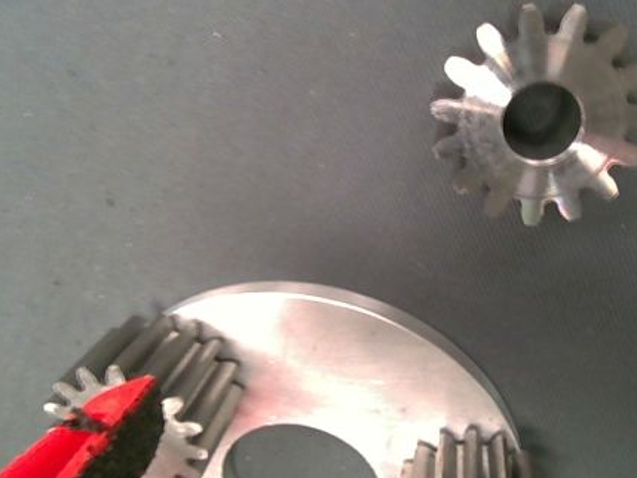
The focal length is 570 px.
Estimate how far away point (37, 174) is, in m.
0.148
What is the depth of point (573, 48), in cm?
10.1
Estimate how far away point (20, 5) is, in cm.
13.1
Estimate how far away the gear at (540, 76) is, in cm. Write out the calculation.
True size ≈ 3.6 cm
Endpoints: (533, 5), (553, 202)
Apparent size = √((553 − 533)² + (202 − 5)²) = 198 px
Distance = focal length × true size ÷ apparent size = 570 × 3.6 ÷ 198 = 10.4 cm
